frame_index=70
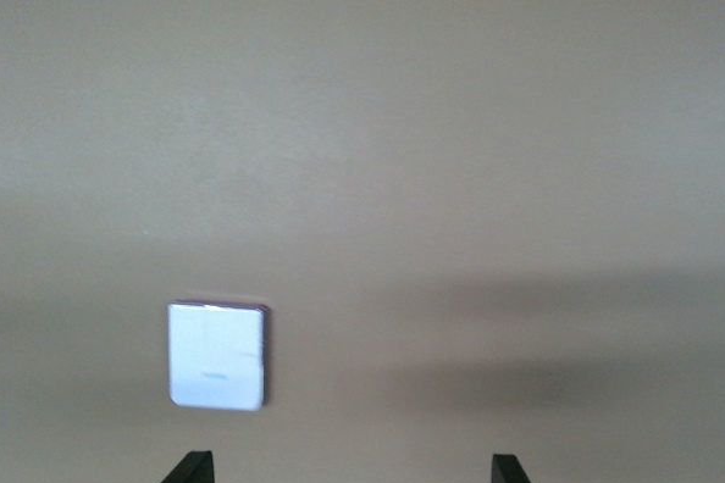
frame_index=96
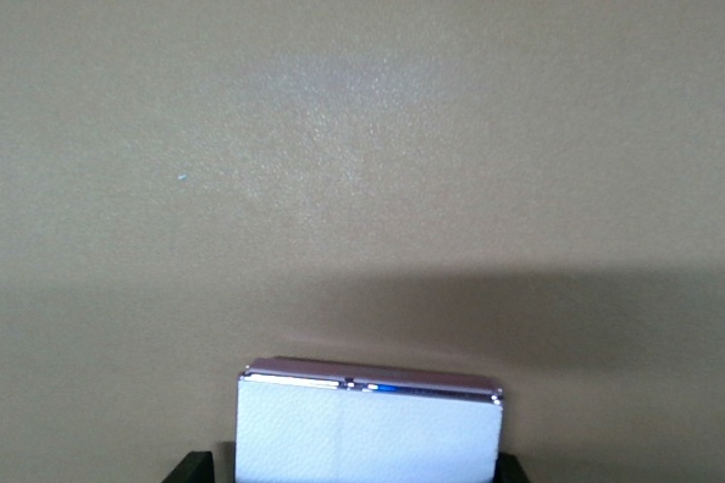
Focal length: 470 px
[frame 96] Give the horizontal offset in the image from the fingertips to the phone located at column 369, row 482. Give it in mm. right: 5
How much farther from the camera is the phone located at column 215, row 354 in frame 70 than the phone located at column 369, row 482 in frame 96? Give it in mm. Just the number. 247
